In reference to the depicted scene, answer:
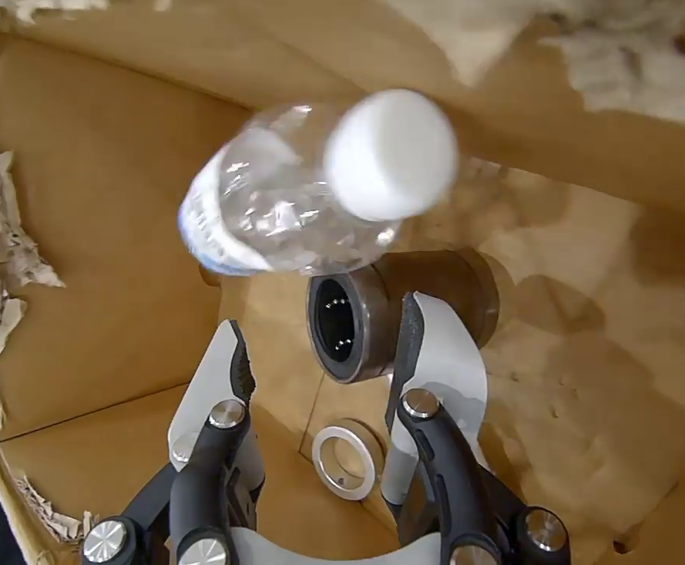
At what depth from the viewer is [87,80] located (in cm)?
19.8

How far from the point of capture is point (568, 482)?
162 millimetres

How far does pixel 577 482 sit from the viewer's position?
0.160 metres

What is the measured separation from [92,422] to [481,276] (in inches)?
10.62

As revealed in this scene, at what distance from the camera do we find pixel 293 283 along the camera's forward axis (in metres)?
0.267

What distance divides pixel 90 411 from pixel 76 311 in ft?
0.264

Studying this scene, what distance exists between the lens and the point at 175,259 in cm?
27.1

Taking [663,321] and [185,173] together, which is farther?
[185,173]

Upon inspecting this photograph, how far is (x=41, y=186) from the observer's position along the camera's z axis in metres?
0.198

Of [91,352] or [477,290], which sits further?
[91,352]

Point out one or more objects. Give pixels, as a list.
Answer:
- metal cylinder (344,328)

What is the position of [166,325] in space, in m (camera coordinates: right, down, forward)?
(-0.137, 0.034, 0.282)

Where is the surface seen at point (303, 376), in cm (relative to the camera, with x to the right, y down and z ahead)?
(-3.3, 6.9, 26.5)

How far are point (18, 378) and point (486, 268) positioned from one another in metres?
0.277

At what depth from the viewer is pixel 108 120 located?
0.692 ft

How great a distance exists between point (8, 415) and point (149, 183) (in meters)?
0.166

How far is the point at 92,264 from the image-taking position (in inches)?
9.07
